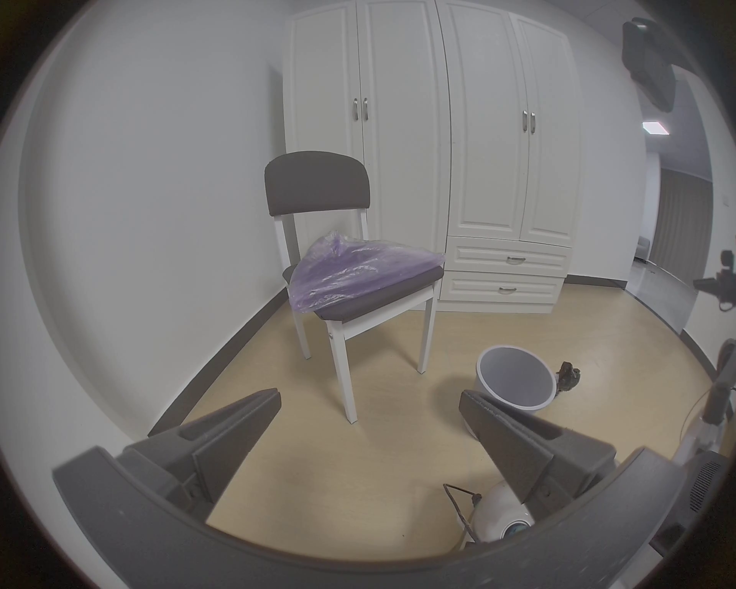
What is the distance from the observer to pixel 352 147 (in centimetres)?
78.6

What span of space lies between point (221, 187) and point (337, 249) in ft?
2.238

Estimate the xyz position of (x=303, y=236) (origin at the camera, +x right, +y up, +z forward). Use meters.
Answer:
(-0.353, 0.325, 1.036)

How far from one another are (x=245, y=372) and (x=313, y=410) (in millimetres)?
386

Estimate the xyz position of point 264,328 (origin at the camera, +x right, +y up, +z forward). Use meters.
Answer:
(-0.592, -0.187, 1.052)

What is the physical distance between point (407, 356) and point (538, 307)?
3.062 feet

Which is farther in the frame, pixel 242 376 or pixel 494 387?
pixel 242 376

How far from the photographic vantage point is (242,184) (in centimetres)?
82.7

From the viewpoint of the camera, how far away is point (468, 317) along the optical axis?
3.489 feet

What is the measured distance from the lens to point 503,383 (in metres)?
0.543

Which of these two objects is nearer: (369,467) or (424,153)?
(369,467)

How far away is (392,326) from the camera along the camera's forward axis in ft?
3.405

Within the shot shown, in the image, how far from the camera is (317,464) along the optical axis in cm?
45.1

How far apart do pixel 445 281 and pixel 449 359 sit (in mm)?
436

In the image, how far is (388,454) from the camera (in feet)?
1.563

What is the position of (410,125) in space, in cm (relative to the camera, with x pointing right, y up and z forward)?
(19.0, 75.5, 70.0)

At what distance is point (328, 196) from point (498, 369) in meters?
0.799

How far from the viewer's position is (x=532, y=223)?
79.7 centimetres

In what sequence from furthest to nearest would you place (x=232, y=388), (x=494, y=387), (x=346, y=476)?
(x=232, y=388), (x=494, y=387), (x=346, y=476)

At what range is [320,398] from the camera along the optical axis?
2.157ft

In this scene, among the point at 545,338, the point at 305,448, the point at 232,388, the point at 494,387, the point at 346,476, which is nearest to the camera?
the point at 346,476

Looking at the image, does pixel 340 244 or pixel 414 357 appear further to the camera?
pixel 414 357

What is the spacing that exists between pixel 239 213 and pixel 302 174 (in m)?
0.520
